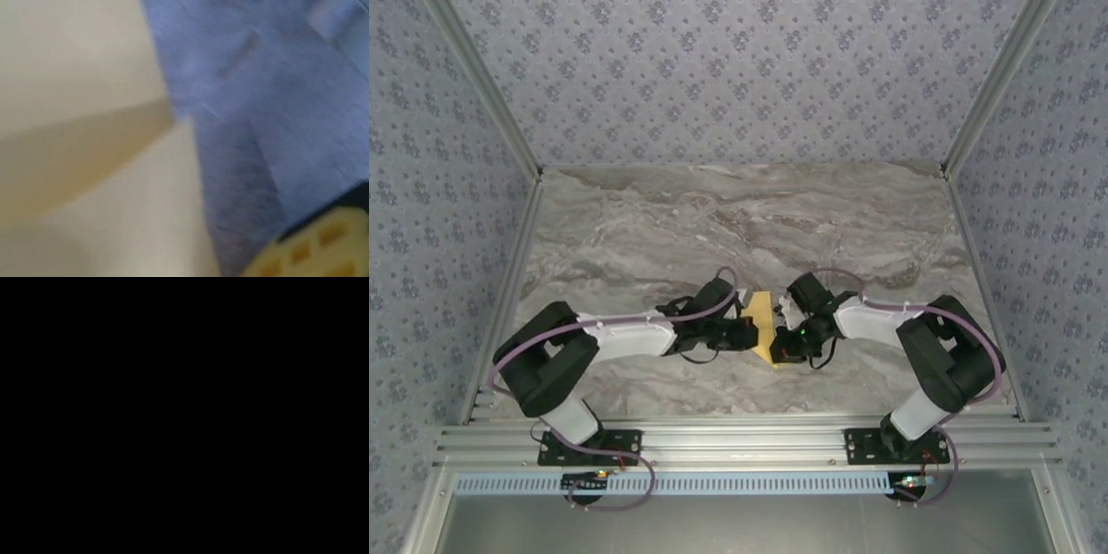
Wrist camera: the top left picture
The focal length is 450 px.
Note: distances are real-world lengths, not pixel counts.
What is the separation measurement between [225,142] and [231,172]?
10 mm

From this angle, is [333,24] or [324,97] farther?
[324,97]

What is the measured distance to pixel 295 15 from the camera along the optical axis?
17.2 centimetres

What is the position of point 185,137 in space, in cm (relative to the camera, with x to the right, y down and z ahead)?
(0.0, 0.0, 14.0)

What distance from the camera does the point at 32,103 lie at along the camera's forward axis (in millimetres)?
110

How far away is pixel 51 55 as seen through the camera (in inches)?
4.45

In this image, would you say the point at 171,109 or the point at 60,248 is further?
the point at 171,109

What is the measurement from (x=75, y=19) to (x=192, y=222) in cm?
7.0

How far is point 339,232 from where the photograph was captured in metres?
0.129

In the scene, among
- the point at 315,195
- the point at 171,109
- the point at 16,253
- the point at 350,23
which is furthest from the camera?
the point at 315,195

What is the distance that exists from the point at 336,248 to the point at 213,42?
0.074 metres

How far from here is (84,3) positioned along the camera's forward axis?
11.8 centimetres

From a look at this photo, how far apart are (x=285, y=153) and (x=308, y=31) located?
4.9cm

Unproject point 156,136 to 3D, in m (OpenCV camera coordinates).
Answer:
(-0.008, -0.001, 0.133)

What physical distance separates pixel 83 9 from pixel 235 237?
3.48 inches

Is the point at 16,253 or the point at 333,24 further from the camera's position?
the point at 16,253

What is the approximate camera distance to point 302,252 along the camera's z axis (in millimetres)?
136

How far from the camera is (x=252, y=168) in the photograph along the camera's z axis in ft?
0.520

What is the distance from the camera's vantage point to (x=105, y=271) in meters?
0.122

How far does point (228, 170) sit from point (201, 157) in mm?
13

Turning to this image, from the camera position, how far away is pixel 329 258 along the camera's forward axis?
0.123 meters

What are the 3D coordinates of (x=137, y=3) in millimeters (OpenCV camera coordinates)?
(-13, -38, 129)

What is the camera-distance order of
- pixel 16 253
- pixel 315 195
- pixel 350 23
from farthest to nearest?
pixel 315 195
pixel 16 253
pixel 350 23
